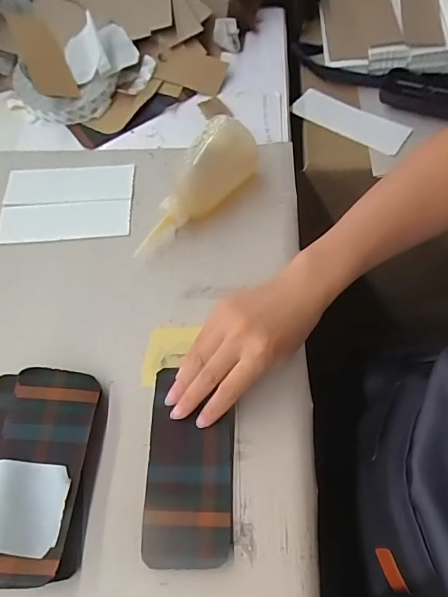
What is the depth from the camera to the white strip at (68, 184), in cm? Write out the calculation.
Edges: (5, 188), (134, 182)
Physical size parallel to the image plane ~ 14.9 cm
Size in the image = sqrt((134 - 5)**2 + (188 - 182)**2) = 129 px
Focal length ~ 420 px
Distance = focal length * physical size / size in the image = 420 * 14.9 / 129 = 48.5 cm
